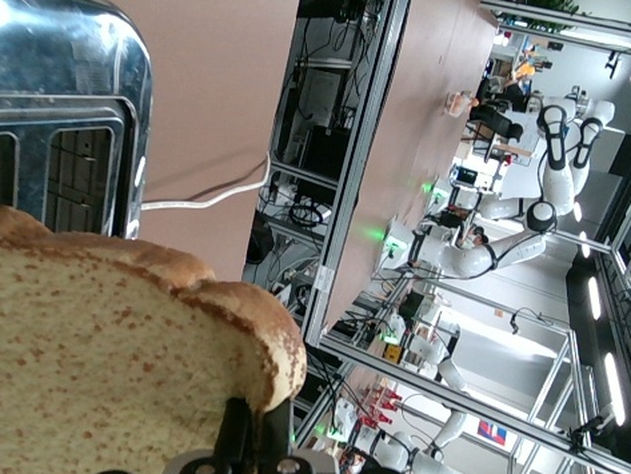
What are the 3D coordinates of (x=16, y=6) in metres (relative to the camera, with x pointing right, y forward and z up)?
(-0.103, 0.171, 0.079)

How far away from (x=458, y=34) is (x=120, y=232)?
6.475 feet

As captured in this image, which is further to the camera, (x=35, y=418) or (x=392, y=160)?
(x=392, y=160)

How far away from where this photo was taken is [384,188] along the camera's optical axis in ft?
5.69

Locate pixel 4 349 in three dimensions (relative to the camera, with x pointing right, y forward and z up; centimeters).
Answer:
(-10.5, 16.8, -3.8)

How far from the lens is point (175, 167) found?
59.8 cm

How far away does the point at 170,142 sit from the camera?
57.0cm

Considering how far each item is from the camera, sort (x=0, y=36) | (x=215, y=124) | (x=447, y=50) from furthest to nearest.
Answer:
(x=447, y=50) → (x=215, y=124) → (x=0, y=36)

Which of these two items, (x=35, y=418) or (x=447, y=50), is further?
(x=447, y=50)

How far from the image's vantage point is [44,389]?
0.17 metres

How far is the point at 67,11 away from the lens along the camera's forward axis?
19.1 centimetres

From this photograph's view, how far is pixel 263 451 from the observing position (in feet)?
0.42

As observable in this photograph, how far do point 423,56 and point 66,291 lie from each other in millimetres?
1581

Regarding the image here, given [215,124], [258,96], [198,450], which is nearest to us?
[198,450]

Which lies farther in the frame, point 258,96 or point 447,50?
point 447,50

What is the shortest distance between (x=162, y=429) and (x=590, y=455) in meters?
1.61

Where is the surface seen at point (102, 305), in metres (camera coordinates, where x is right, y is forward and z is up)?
(-0.064, 0.152, -0.020)

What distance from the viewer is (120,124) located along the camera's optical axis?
236 mm

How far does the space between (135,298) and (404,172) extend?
1.87m

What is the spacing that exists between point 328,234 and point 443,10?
781mm

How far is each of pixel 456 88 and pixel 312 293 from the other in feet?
4.46

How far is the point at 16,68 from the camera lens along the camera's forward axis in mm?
177

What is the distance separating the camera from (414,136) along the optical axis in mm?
1884
